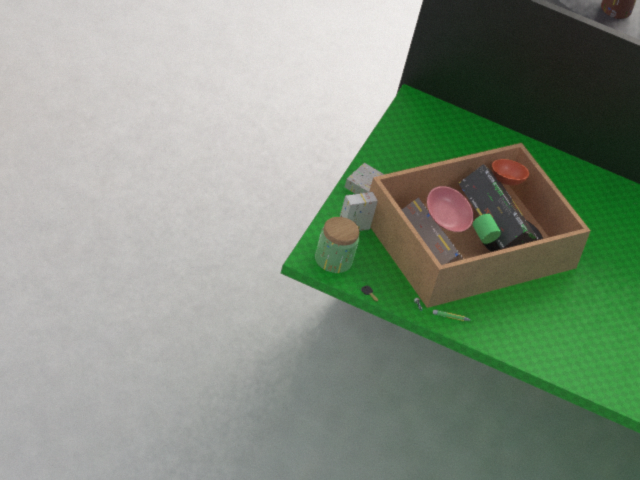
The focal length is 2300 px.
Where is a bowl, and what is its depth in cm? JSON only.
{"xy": [449, 209], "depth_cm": 514.9}
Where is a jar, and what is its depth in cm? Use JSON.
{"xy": [337, 245], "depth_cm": 500.4}
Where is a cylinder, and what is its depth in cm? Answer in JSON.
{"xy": [486, 228], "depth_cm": 511.0}
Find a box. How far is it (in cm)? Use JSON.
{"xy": [498, 207], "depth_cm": 516.8}
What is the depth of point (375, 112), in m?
6.653
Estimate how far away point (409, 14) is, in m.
7.011
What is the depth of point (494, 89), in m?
5.474
